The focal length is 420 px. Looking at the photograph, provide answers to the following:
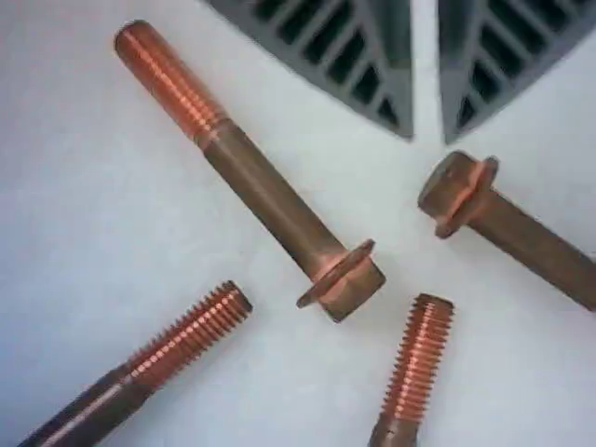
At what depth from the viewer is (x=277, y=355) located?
182 mm

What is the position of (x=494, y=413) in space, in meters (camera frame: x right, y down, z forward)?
(0.087, 0.082, 0.179)

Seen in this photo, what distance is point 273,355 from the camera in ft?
0.599

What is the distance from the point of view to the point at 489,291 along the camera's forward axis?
17.9 centimetres

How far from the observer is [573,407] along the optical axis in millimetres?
178

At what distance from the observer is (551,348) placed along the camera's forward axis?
0.179 meters

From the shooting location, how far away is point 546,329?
7.03 inches

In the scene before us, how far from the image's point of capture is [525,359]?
0.179m

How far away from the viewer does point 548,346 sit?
0.179 m

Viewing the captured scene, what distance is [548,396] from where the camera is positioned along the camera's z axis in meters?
0.179
